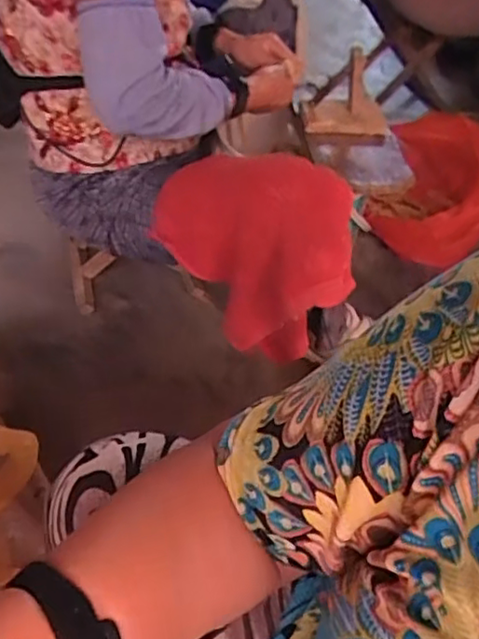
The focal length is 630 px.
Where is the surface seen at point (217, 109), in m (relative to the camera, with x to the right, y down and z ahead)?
(-0.030, -0.292, 0.880)

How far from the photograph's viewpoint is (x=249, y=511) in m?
0.332

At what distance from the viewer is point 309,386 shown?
316mm

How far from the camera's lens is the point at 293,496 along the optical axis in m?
0.304

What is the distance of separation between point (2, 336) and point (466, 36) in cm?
156.5

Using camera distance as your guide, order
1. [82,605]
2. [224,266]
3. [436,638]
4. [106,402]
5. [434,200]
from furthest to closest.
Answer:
[434,200] > [106,402] > [224,266] > [82,605] > [436,638]

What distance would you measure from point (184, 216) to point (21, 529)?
16.75 inches

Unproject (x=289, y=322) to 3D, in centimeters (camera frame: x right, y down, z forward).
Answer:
(6.6, 0.4, 83.2)

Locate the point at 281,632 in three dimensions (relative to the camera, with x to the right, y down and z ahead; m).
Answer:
(0.026, 0.194, 0.385)

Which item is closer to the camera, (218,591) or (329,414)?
(329,414)

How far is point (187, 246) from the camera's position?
84.1cm

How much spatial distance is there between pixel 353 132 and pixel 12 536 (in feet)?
2.792

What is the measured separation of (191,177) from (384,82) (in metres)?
1.314

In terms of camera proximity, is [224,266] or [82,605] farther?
[224,266]

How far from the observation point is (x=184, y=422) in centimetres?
114.2

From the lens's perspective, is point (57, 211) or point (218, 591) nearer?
point (218, 591)

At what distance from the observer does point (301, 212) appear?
80.8 centimetres

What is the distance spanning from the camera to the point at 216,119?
903 millimetres

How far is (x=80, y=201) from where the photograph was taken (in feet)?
3.217

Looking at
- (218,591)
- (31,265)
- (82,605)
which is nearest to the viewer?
(82,605)

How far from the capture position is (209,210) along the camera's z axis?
0.808 metres

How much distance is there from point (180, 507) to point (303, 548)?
0.225 feet

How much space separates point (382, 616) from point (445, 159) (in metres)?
1.425
